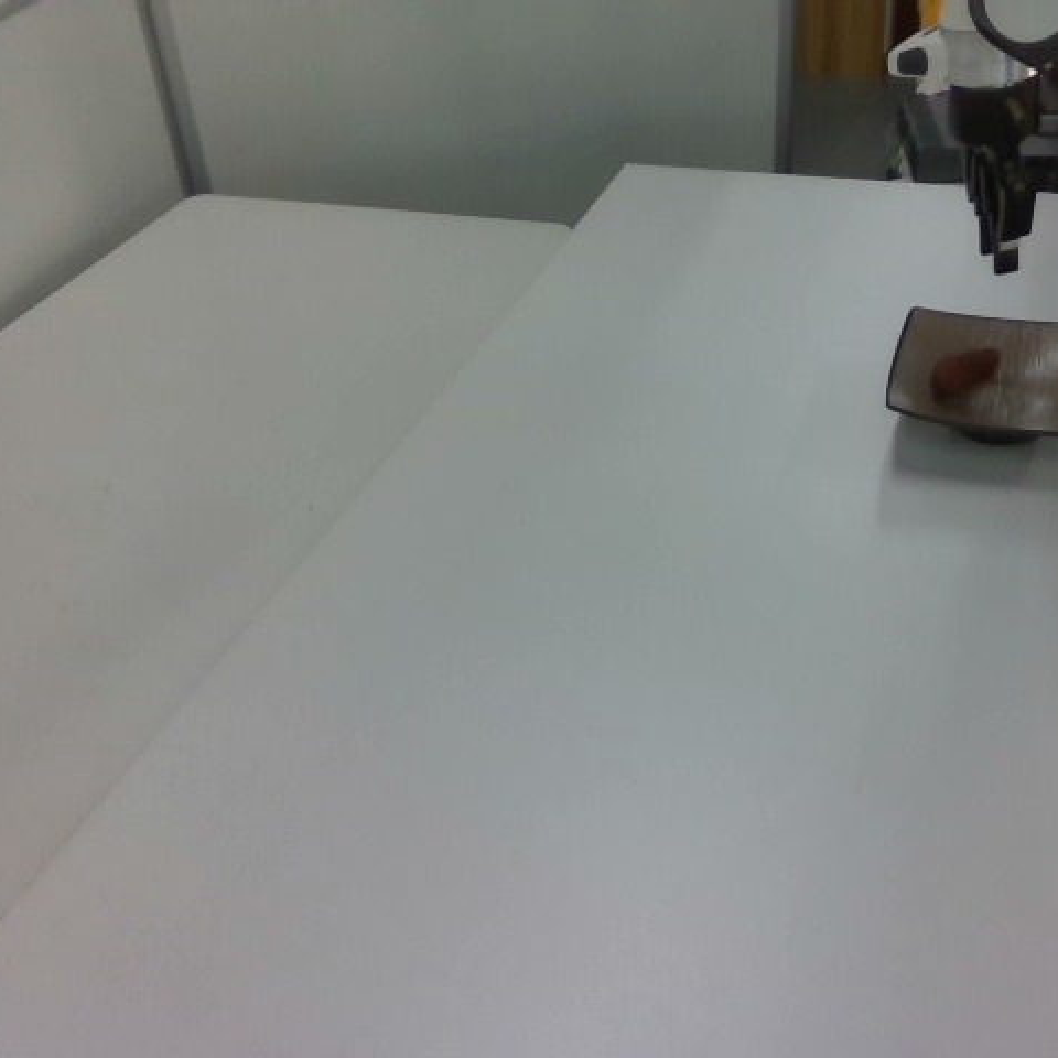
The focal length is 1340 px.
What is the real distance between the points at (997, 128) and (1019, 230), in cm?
9.4
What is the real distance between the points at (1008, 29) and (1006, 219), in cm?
21.5
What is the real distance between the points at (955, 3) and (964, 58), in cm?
4.5
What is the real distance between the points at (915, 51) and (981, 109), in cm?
7.8
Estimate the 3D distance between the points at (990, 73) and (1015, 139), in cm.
6.7
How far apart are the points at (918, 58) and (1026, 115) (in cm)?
10.5
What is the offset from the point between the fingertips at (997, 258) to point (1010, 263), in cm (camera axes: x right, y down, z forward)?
0.1, 1.1, -3.3
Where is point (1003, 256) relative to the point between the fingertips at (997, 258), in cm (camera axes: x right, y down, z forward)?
-0.7, 0.6, -3.9
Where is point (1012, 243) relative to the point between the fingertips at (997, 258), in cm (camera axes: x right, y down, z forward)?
-0.1, -0.5, -4.6
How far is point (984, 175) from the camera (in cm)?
119.9
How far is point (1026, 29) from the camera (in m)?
0.992
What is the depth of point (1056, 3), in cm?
97.0
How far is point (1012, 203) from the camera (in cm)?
116.9
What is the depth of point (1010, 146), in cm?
116.6
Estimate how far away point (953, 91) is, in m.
1.177
